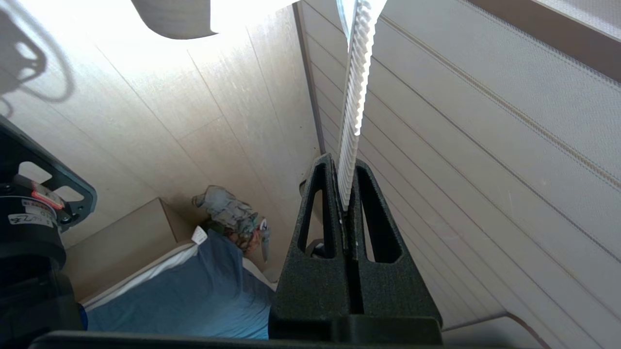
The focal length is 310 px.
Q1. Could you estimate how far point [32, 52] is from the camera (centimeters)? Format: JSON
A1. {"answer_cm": 75.1}

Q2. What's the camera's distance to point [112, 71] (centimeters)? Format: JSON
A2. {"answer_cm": 87.0}

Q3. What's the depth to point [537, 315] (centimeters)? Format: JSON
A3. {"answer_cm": 76.5}

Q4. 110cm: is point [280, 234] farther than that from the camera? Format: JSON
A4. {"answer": true}

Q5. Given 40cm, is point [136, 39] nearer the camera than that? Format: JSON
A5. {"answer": false}

